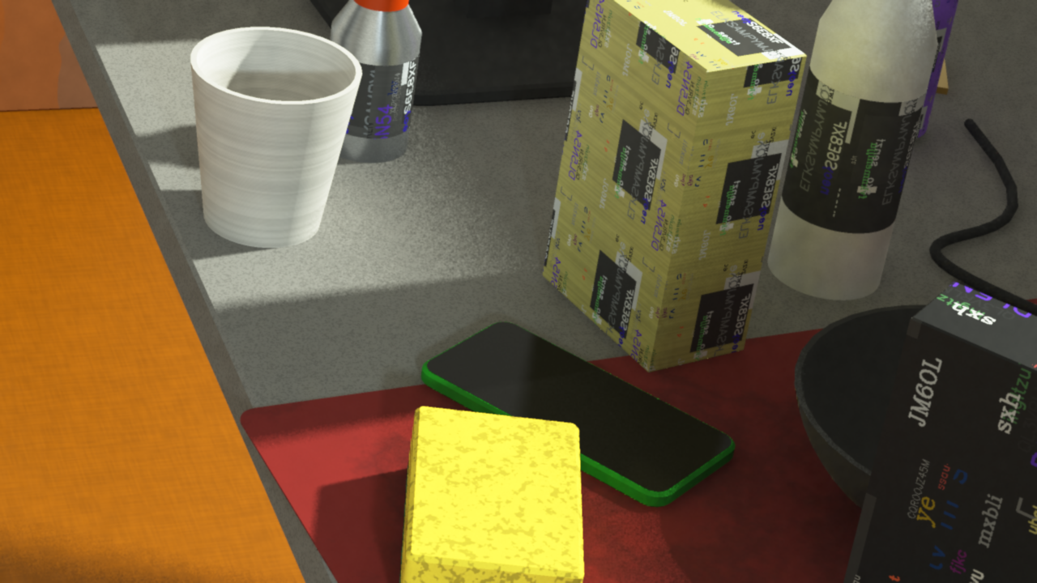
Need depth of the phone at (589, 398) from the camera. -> It's about 115.9 cm away.
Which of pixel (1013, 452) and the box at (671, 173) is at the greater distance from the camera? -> The box at (671, 173) lies farther out.
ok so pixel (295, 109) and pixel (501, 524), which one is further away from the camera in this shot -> Pixel (295, 109) is further.
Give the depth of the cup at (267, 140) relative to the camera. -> Approximately 121.3 cm.
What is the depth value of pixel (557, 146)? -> Looks like 139.4 cm.
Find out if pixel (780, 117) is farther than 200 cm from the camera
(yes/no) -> no
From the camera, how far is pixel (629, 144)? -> It's about 118.0 cm away.
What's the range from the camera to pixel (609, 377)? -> Estimated at 117.7 cm.
